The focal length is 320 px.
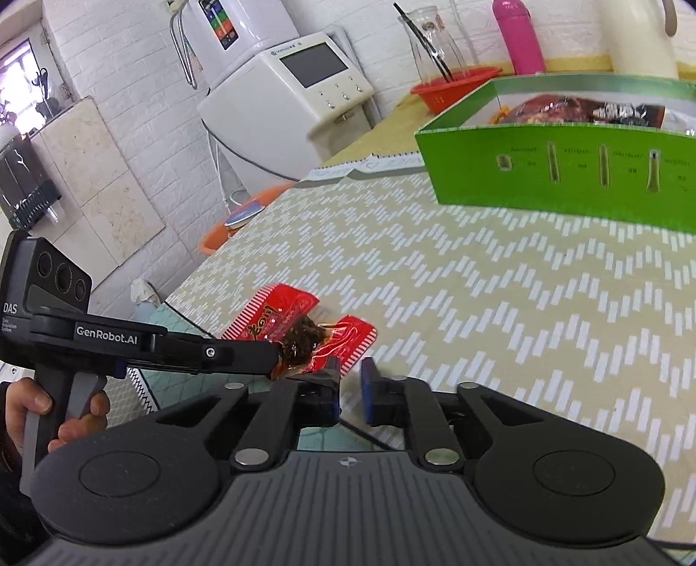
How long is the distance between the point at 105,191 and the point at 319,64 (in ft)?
2.250

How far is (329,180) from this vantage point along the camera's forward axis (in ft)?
1.525

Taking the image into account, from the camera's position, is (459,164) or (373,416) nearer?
(373,416)

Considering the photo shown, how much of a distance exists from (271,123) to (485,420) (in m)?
0.764

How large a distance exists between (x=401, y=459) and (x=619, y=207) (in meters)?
0.211

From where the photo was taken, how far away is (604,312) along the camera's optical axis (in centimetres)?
12.7

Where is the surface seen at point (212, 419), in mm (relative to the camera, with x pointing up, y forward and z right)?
(-32, 67, -32)

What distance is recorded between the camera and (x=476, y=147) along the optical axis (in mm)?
206

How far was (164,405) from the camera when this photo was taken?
22.7 cm

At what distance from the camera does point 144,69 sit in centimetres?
70.6

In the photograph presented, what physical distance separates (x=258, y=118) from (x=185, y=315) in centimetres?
56.1

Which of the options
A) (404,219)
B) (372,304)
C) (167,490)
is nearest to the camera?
(167,490)

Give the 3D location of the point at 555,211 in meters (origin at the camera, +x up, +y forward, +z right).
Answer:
(0.051, 0.196, 0.148)

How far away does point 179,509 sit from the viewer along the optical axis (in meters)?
0.038

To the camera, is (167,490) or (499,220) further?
(499,220)

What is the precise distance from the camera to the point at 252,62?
1.844 ft

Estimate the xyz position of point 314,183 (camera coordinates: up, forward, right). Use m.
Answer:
(0.154, 0.483, -0.054)

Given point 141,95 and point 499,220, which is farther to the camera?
point 141,95

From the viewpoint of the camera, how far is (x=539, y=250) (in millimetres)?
181

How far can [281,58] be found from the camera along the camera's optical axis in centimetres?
56.0

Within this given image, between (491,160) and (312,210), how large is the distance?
0.233 metres

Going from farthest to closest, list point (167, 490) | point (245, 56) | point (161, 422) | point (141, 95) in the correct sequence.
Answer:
point (141, 95) > point (245, 56) > point (161, 422) > point (167, 490)

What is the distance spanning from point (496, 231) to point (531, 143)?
68 millimetres
